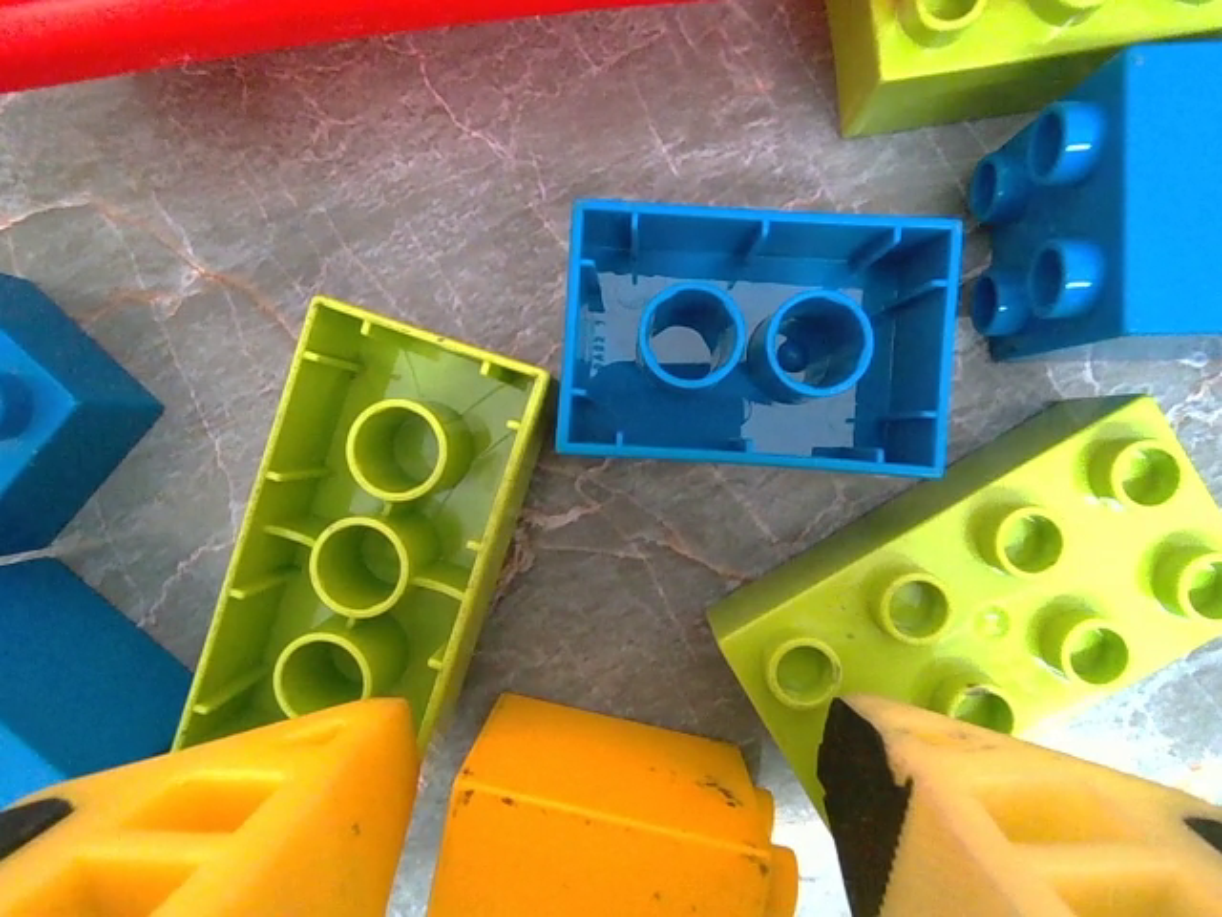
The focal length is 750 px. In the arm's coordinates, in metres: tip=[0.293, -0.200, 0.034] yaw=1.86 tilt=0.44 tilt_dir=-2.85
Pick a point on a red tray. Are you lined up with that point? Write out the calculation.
Red tray: at (52, 39)
Going straight down, the gripper lands at: (612, 681)
Offset right in the picture ≈ -0.064 m
Offset up in the picture ≈ 0.085 m
Picture right, in the arm's axes = (cos(yaw), sin(yaw)) = (cos(1.86), sin(1.86)) = (-0.285, 0.958)
Picture up, in the arm's axes = (-sin(yaw), cos(yaw)) = (-0.958, -0.285)
Move = offset right × picture right + offset up × picture up = -0.064 × (-0.285, 0.958) + 0.085 × (-0.958, -0.285) = (-0.063, -0.086) m
Target = tip + move = (0.293, -0.200) + (-0.063, -0.086) = (0.230, -0.286) m
Length of the move = √((-0.063)² + (-0.086)²) = 0.107 m
Lined up (within 0.02 m)? 0.107 ≥ 0.02, so no
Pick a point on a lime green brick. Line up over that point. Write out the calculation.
Lime green brick: at (1024, 583)
Going straight down, the gripper lands at: (612, 681)
Offset right in the picture ≈ 0.053 m
Offset up in the picture ≈ 0.019 m
Picture right, in the arm's axes = (cos(yaw), sin(yaw)) = (cos(1.86), sin(1.86)) = (-0.285, 0.958)
Picture up, in the arm's axes = (-sin(yaw), cos(yaw)) = (-0.958, -0.285)
Move = offset right × picture right + offset up × picture up = 0.053 × (-0.285, 0.958) + 0.019 × (-0.958, -0.285) = (-0.033, 0.045) m
Target = tip + move = (0.293, -0.200) + (-0.033, 0.045) = (0.260, -0.155) m
Length of the move = √((-0.033)² + 0.045²) = 0.056 m
Lined up before the move (within 0.02 m)? 0.056 ≥ 0.02, so no
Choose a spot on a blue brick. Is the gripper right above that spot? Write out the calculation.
Blue brick: at (736, 335)
Going straight down, the gripper lands at: (612, 681)
Offset right in the picture ≈ 0.016 m
Offset up in the picture ≈ 0.051 m
Picture right, in the arm's axes = (cos(yaw), sin(yaw)) = (cos(1.86), sin(1.86)) = (-0.285, 0.958)
Picture up, in the arm's axes = (-sin(yaw), cos(yaw)) = (-0.958, -0.285)
Move = offset right × picture right + offset up × picture up = 0.016 × (-0.285, 0.958) + 0.051 × (-0.958, -0.285) = (-0.053, 0.001) m
Target = tip + move = (0.293, -0.200) + (-0.053, 0.001) = (0.240, -0.199) m
Length of the move = √((-0.053)² + 0.001²) = 0.053 m
Lined up (within 0.02 m)? 0.053 ≥ 0.02, so no
